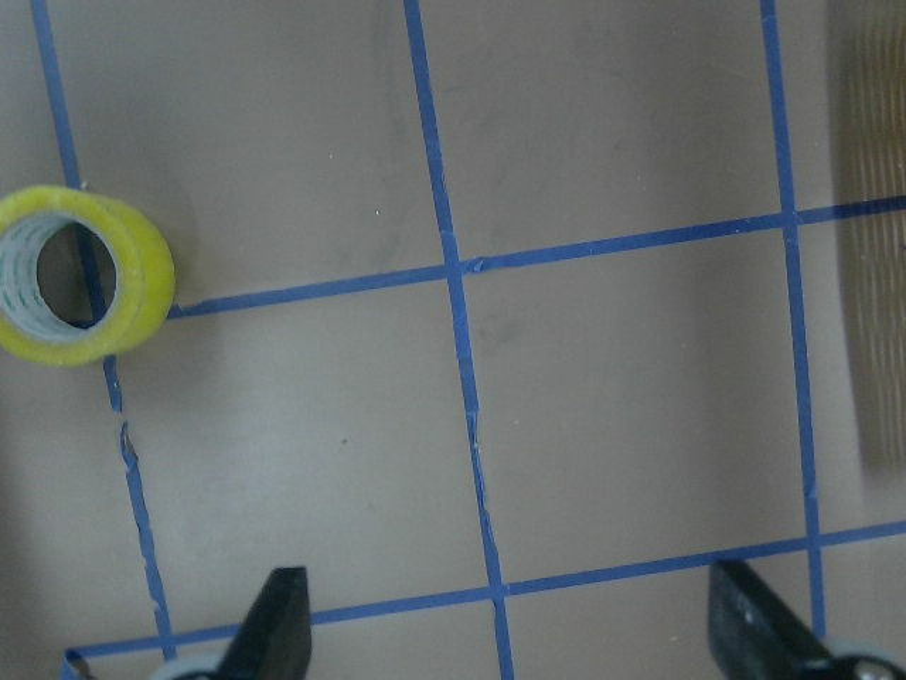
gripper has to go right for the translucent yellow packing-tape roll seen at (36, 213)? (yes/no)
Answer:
no
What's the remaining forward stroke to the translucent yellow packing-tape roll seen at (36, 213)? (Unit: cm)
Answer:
The translucent yellow packing-tape roll seen at (36, 213) is 24.9 centimeters ahead.
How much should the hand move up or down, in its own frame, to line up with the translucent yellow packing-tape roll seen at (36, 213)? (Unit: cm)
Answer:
The up/down move of the end effector in its own frame that lines it up with the translucent yellow packing-tape roll seen at (36, 213) is 10.8 centimeters up.
